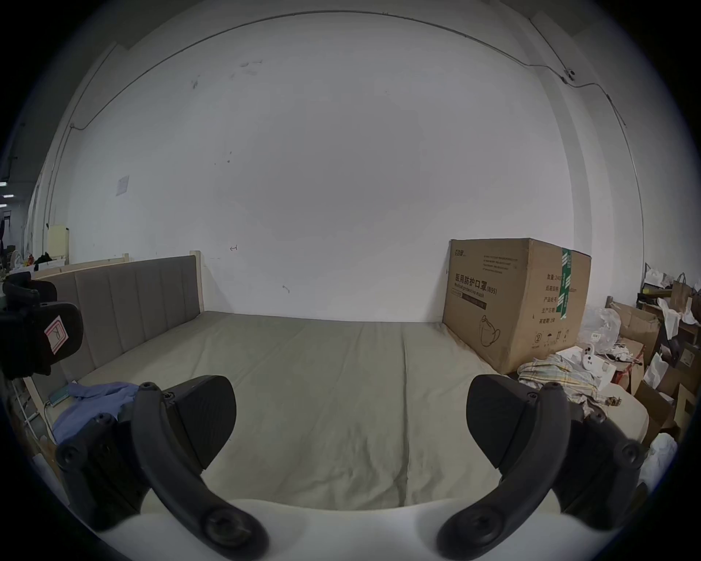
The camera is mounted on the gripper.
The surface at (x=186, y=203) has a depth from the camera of 40 inches.
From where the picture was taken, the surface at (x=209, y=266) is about 43 inches away.
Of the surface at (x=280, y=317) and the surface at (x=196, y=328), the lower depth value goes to the surface at (x=196, y=328).
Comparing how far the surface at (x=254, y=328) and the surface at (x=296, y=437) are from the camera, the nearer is the surface at (x=296, y=437).
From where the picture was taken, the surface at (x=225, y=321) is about 38 inches away.
